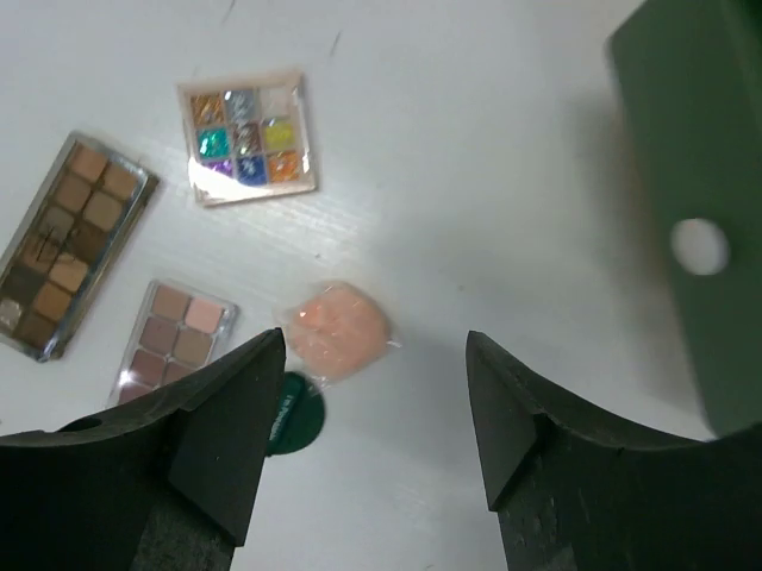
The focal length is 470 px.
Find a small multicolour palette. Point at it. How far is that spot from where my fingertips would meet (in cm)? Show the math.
Where the fingertips would meet: pixel (373, 342), depth ≈ 14.9 cm
Small multicolour palette: pixel (244, 124), depth ≈ 27.2 cm
Ahead = object depth − fingertip depth = 27.2 − 14.9 = 12.3 cm
Right of the fingertips ≈ -8.0 cm
Down from the fingertips ≈ -11.2 cm
Straight-line distance = √(ahead² + right² + down²) = √(12.3² + (-8.0)² + (-11.2)²) = 18.5 cm
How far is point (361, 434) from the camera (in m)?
0.287
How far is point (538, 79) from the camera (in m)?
0.276
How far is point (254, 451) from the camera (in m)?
0.119
